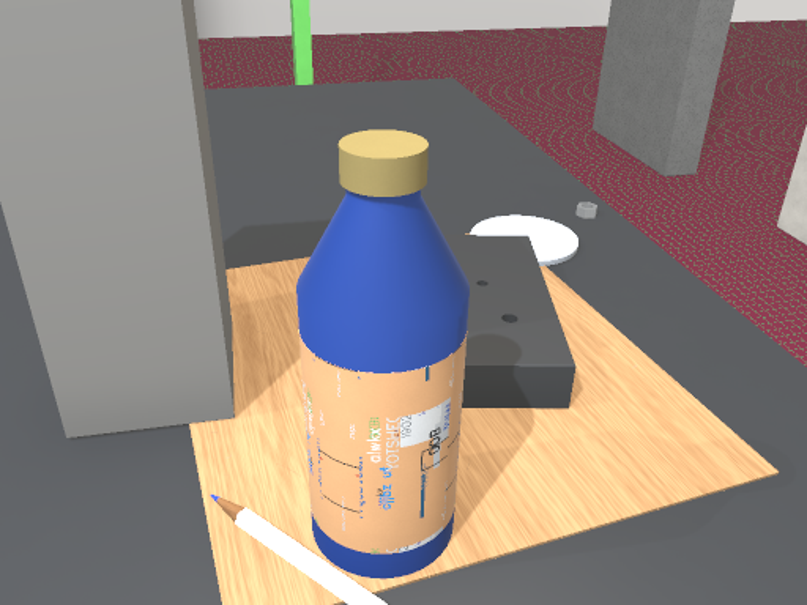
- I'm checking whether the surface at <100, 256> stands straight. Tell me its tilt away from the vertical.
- 0°
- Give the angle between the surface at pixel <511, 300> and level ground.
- 0°
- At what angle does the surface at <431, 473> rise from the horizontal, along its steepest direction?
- 90°
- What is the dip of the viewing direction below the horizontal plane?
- 30°
